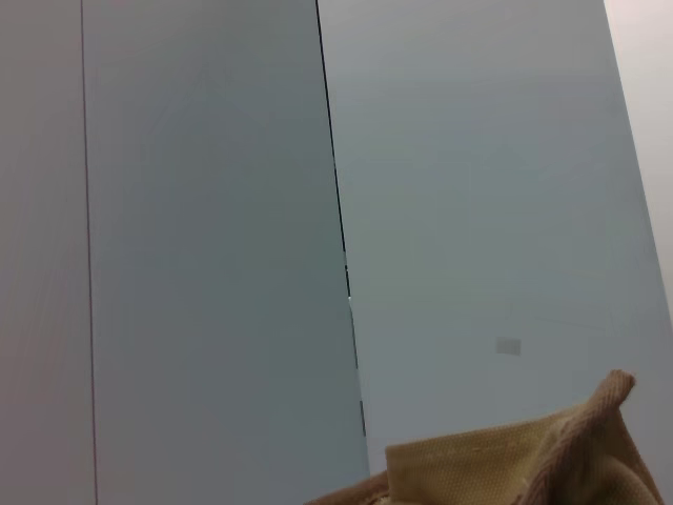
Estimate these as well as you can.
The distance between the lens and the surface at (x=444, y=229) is 69.9 cm.
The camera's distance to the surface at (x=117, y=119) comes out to 57.2 cm.
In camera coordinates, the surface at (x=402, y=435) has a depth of 65.1 cm.
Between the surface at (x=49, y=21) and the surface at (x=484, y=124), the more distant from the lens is the surface at (x=484, y=124).
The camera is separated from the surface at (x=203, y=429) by 54.7 cm.
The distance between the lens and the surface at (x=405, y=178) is 70.5 cm.
